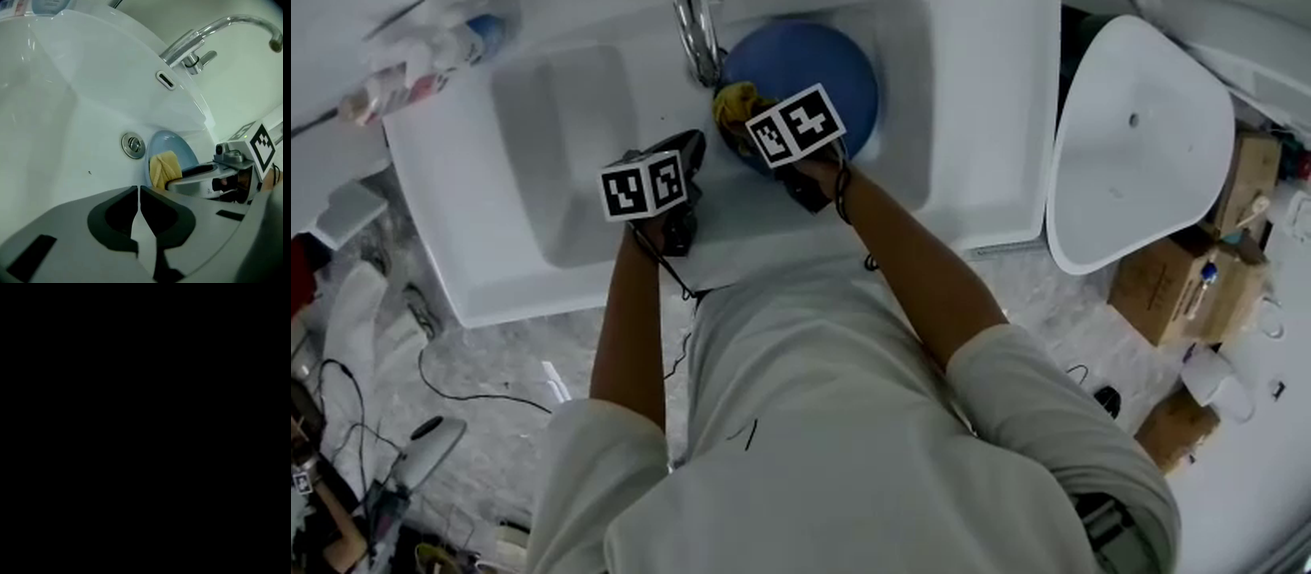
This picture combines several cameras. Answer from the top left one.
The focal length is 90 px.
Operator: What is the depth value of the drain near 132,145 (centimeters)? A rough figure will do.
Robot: about 18 centimetres
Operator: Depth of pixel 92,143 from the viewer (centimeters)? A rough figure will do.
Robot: about 13 centimetres
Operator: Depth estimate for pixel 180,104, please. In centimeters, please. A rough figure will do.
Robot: about 21 centimetres
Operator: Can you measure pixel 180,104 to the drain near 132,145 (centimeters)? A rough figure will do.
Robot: about 16 centimetres
